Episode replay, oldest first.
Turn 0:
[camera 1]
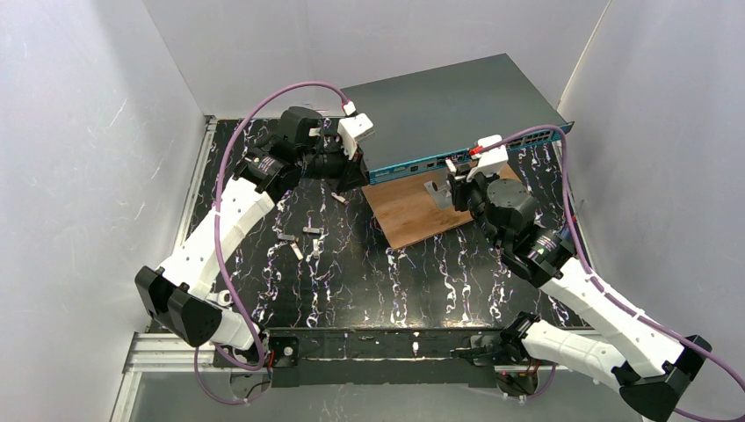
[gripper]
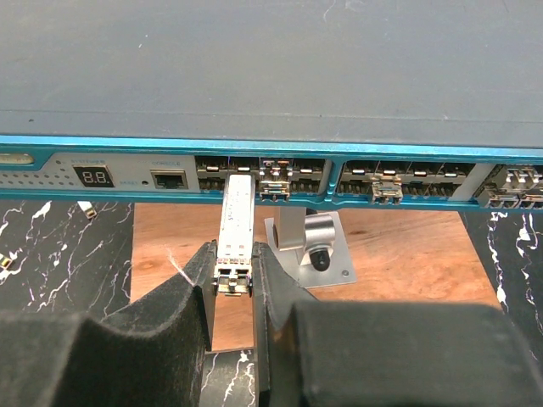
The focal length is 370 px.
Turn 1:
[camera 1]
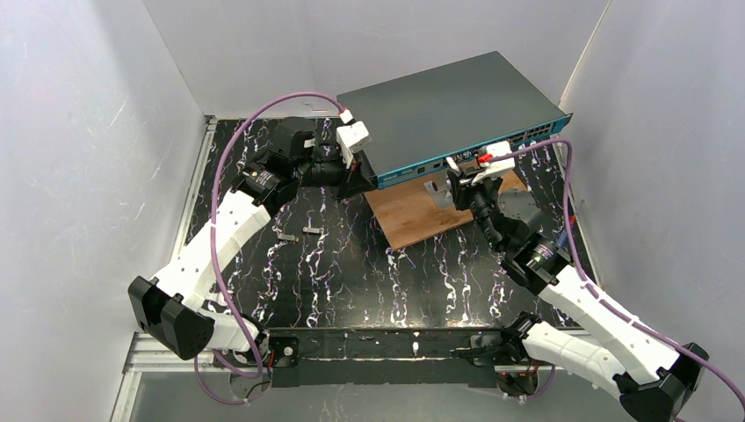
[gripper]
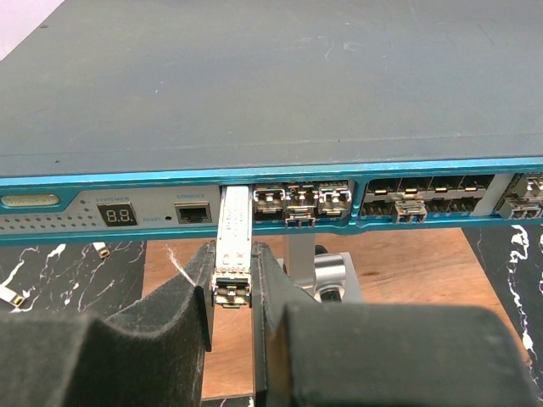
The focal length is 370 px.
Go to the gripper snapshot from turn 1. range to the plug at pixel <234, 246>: 13.3 cm
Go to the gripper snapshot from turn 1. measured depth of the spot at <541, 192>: 16.8 cm
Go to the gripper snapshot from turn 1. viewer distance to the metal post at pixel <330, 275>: 40.2 cm
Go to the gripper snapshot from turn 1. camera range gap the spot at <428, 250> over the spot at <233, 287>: 38.0 cm
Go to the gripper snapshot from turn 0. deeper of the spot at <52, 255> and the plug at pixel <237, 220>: the spot at <52, 255>
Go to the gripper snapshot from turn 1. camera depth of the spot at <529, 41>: 25.1 cm
